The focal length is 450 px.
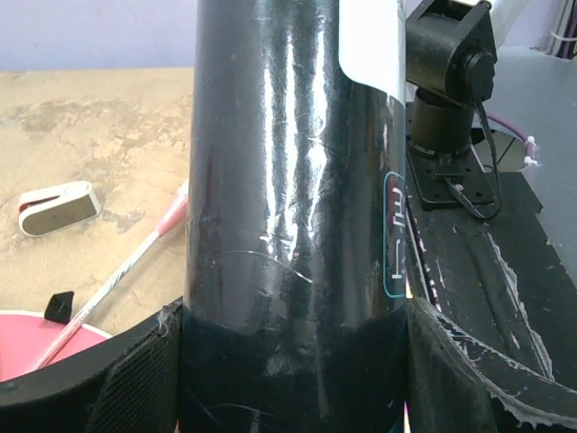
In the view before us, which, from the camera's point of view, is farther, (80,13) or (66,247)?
(80,13)

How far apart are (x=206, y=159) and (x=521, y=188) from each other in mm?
395

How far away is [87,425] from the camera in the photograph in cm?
8.2

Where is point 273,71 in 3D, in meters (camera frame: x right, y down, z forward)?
(-0.003, -0.036, 0.114)

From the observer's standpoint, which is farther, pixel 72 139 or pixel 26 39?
pixel 26 39

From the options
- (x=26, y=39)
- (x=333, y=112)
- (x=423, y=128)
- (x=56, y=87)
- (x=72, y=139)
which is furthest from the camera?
(x=26, y=39)

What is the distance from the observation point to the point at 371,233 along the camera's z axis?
4.46 inches

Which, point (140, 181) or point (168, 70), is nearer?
point (140, 181)

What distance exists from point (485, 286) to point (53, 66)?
0.726 metres

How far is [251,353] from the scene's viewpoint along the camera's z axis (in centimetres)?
10.6

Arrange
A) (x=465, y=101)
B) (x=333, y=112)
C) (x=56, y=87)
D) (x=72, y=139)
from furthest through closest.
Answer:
(x=56, y=87)
(x=72, y=139)
(x=465, y=101)
(x=333, y=112)

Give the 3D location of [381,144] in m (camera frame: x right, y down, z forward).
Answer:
(0.025, -0.019, 0.119)

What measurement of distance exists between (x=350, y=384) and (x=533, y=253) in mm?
318

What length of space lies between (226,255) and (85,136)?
506 mm

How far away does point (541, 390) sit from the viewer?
77 millimetres

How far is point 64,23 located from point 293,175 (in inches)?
29.11

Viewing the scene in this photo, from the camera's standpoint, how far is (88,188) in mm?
429

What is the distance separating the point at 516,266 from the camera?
35.1 cm

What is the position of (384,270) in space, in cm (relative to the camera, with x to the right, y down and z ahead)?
(2.5, 1.4, 11.5)

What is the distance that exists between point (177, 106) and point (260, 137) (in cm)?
52.4

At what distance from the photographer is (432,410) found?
103mm

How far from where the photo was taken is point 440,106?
425mm

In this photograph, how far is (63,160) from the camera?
51.7 cm
